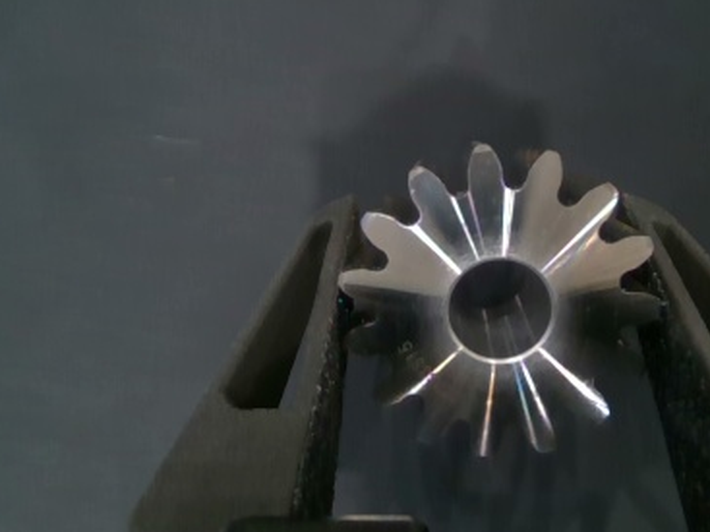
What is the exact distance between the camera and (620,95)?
0.506ft

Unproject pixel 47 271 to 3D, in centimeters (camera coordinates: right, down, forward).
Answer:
(-8.3, 0.1, 18.2)

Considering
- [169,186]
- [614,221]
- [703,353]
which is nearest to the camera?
[703,353]

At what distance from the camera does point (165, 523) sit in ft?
0.22

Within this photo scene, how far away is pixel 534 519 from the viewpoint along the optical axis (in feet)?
0.59

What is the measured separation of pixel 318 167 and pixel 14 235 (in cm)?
8.5

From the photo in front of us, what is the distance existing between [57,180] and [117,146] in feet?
0.06

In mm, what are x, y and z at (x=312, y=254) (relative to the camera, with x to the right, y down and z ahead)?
(-6, -2, 102)

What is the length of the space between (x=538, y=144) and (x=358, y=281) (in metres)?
0.09

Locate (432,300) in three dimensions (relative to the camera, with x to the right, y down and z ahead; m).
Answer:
(0.012, 0.005, 0.095)

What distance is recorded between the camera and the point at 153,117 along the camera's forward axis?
17.0cm

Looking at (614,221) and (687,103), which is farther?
(687,103)

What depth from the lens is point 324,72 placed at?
0.16 m

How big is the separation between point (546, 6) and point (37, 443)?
18.5 cm

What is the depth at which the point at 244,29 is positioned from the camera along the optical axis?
0.535 ft

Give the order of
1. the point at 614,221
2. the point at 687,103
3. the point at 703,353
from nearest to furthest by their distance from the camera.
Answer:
the point at 703,353, the point at 614,221, the point at 687,103

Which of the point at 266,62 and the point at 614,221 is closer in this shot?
the point at 614,221

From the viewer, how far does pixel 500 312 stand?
9.9cm

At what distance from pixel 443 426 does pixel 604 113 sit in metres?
0.10

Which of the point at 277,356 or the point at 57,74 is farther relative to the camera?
the point at 57,74

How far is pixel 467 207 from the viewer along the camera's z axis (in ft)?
0.32

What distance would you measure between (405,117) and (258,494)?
0.12 meters

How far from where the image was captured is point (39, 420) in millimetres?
191
